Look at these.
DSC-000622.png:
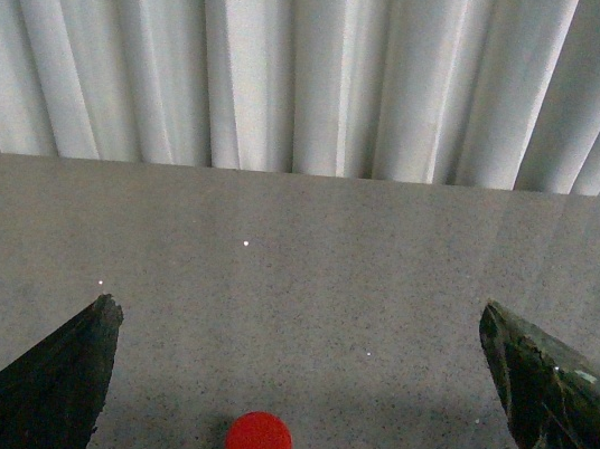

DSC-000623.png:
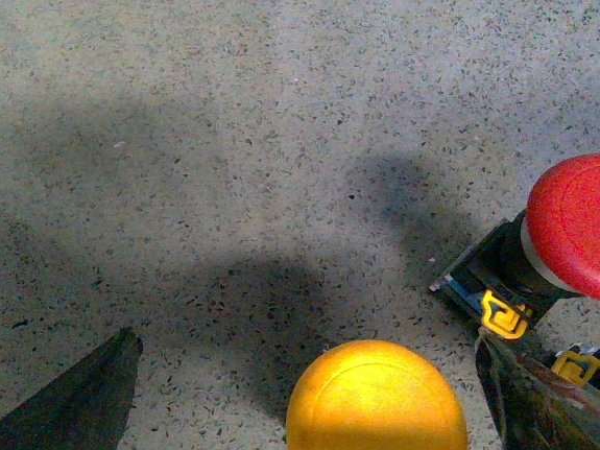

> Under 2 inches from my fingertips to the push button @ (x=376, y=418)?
yep
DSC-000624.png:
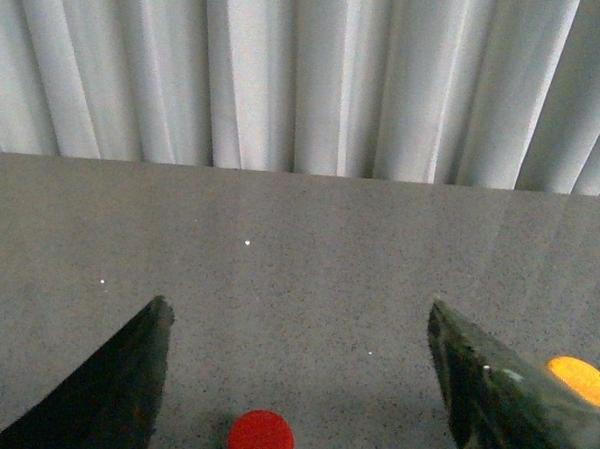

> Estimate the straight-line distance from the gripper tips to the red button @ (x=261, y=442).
about 7.2 inches
